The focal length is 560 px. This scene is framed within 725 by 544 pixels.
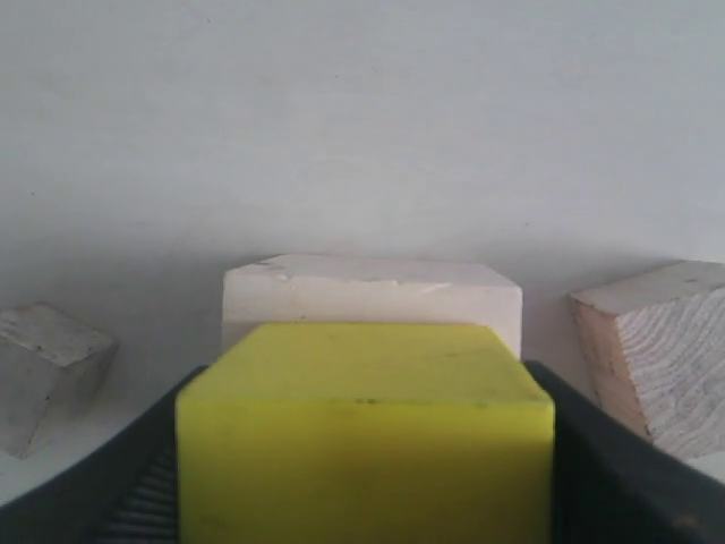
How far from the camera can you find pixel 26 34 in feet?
0.779

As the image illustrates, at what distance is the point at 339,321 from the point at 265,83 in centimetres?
12.3

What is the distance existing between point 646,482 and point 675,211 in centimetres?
17.2

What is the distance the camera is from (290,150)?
0.229 meters

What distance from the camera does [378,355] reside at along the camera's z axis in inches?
4.39

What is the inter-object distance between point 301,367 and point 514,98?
0.159m

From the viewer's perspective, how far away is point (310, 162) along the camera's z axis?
229mm

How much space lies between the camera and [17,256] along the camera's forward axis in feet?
0.801

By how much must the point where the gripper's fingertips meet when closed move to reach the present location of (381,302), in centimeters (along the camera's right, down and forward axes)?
(0.4, -2.0, 2.7)

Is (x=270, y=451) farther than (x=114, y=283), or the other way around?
(x=114, y=283)

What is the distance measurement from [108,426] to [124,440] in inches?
7.18

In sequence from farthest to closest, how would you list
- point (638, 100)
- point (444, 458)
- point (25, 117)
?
point (25, 117) > point (638, 100) > point (444, 458)

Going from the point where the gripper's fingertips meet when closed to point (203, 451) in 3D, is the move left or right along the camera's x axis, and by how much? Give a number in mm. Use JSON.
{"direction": "left", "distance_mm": 25}

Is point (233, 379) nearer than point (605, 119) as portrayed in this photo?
Yes

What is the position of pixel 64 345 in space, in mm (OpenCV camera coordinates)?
(-115, 37, 218)

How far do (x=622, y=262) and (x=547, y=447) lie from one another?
156 millimetres

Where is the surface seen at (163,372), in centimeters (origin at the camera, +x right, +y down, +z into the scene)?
(-8.4, 5.2, 24.1)

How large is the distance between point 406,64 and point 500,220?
7.2 centimetres

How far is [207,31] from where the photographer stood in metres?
0.230

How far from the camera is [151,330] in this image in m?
0.240

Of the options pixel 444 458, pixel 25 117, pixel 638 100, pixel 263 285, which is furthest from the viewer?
pixel 25 117

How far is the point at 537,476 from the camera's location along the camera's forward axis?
0.084 meters

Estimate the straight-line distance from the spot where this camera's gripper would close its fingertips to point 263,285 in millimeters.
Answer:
48

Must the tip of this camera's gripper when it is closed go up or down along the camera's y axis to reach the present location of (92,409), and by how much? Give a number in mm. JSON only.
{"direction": "down", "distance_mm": 36}

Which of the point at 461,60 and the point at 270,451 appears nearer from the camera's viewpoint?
the point at 270,451

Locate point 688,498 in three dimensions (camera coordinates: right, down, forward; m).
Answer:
(0.040, 0.030, 0.069)

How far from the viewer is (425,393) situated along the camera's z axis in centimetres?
8.7
